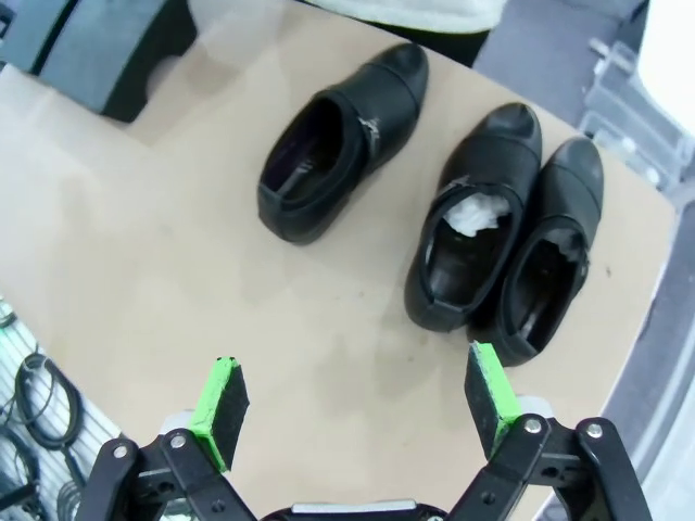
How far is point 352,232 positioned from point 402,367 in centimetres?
14.6

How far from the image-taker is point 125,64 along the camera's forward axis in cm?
38.3

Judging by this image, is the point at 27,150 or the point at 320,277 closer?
the point at 320,277

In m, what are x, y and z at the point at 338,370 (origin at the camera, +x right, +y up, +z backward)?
(-0.010, -0.100, -0.385)

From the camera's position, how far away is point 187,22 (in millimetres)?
424

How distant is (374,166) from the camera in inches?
14.92

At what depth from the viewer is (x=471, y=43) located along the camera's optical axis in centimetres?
51.0

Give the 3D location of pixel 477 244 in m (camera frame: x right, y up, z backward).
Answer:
(0.123, 0.025, -0.362)

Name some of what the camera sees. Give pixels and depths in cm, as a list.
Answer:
- table [129, 271]: 41.8 cm

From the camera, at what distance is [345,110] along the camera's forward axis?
0.323m

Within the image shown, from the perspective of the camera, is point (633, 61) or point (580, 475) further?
point (633, 61)

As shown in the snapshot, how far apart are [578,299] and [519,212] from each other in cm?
15.3

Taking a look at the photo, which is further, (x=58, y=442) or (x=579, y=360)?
(x=58, y=442)

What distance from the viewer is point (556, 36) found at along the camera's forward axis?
1426 mm

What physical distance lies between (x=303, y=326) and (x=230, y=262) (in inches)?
4.13

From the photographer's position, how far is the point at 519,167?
34.1 centimetres

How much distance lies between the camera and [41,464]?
534 mm

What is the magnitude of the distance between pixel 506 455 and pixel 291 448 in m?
0.343
